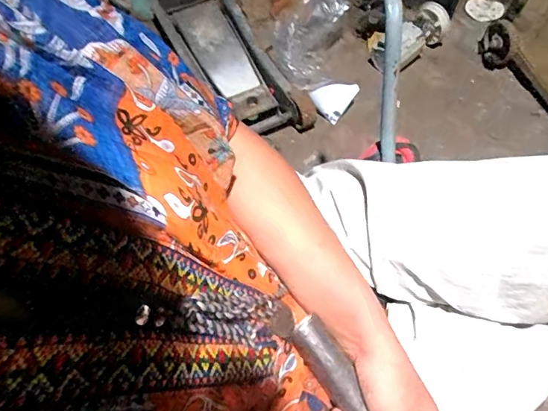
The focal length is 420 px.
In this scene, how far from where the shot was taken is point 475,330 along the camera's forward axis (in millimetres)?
388

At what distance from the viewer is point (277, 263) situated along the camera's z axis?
0.36 m

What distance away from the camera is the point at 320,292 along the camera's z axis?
0.35 m

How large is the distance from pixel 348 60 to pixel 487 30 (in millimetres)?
415

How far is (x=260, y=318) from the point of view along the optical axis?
12.06 inches

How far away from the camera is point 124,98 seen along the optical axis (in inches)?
10.02

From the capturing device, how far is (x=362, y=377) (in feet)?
1.07

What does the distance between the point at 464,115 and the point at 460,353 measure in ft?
3.05

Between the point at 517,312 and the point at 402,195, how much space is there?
142 mm

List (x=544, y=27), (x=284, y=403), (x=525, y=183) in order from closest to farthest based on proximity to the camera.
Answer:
(x=284, y=403) → (x=525, y=183) → (x=544, y=27)

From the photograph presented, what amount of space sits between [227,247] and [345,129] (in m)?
0.87

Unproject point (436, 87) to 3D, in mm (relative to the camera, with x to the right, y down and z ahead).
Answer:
(468, -339, 1190)

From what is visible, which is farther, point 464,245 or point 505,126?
point 505,126

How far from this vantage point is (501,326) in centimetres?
37.7

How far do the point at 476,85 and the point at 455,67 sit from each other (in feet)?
0.27

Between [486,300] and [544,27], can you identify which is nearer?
[486,300]

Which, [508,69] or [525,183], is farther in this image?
[508,69]

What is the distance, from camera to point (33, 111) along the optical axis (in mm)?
202

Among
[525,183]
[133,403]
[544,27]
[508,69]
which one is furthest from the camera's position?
[508,69]

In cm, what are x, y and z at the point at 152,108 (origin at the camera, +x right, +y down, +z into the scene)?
(-7.7, -6.2, 27.0)

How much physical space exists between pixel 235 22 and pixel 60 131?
1.02 metres

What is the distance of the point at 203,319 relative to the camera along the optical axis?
0.795ft

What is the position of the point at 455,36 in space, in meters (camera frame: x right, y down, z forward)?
(0.573, -0.535, 1.305)
